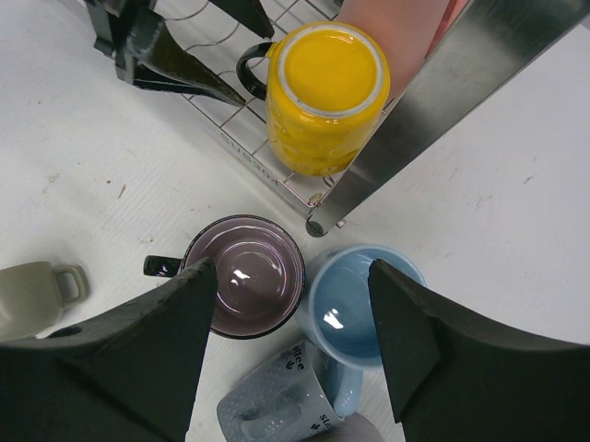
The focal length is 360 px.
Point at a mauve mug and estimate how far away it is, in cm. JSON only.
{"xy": [256, 258], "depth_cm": 33.5}
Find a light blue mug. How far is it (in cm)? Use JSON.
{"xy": [335, 313], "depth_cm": 28.4}
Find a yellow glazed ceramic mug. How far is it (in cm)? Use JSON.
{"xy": [326, 91], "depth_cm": 23.1}
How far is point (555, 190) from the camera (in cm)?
37.8
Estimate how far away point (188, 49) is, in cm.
37.0
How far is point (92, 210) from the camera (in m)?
0.343
